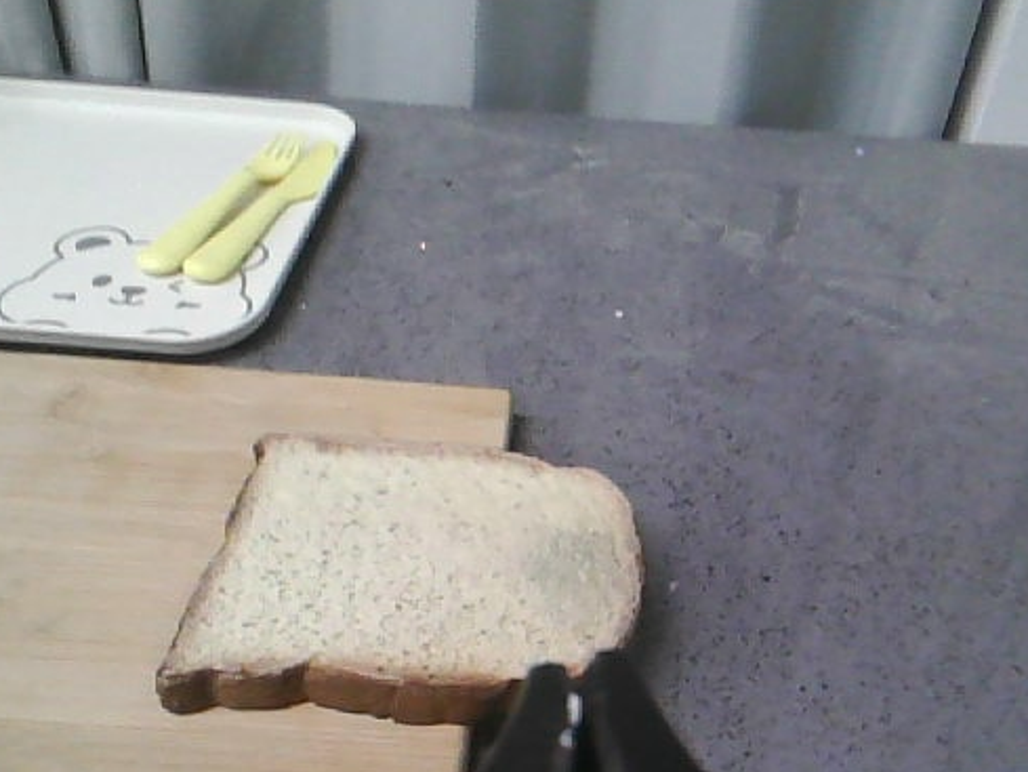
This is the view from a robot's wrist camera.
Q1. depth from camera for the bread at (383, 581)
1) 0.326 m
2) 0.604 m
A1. 1

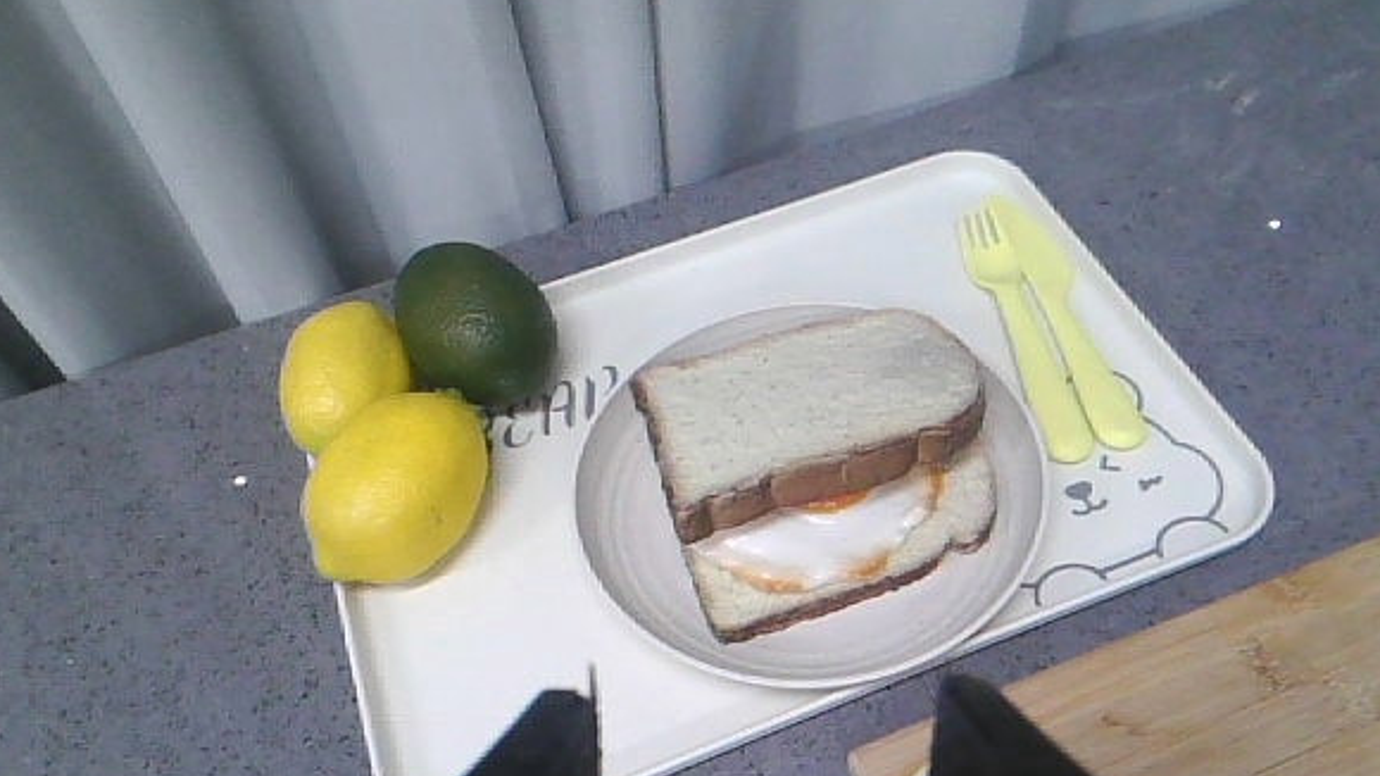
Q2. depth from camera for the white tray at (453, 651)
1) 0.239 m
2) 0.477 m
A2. 2

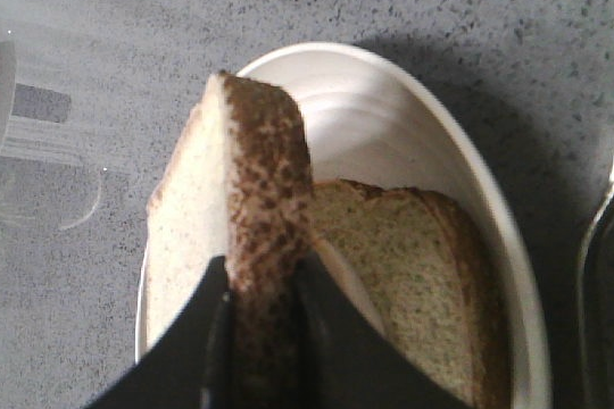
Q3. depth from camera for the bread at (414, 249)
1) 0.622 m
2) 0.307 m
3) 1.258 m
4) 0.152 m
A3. 4

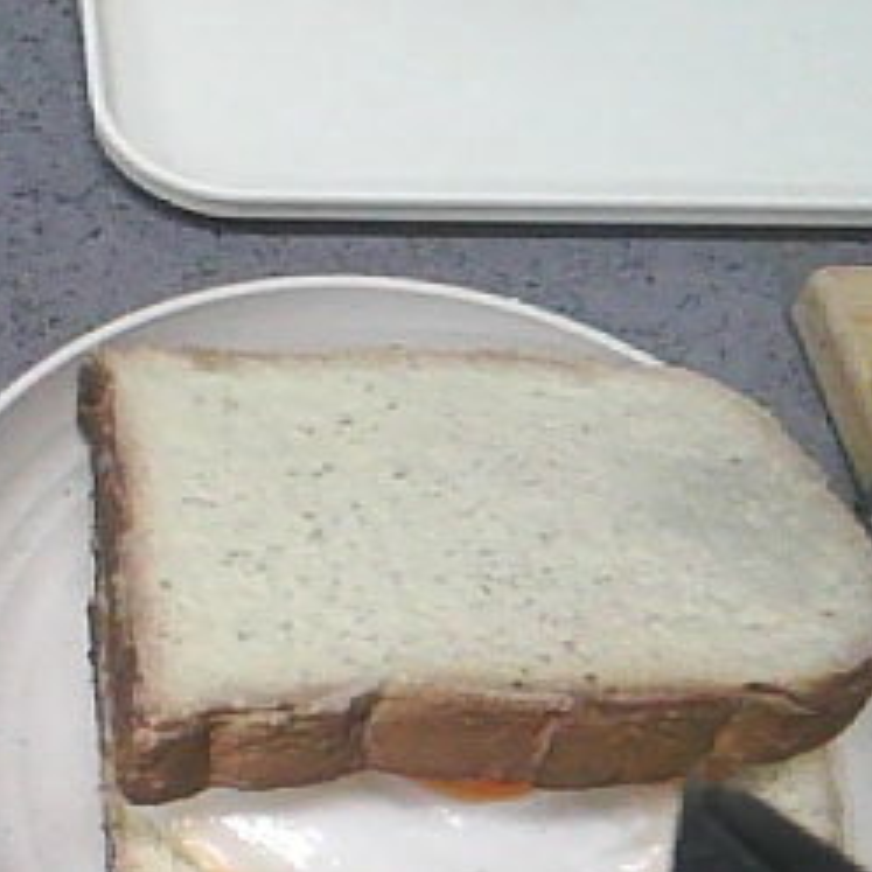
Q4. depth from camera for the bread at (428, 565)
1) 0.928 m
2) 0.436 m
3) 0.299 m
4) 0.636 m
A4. 3

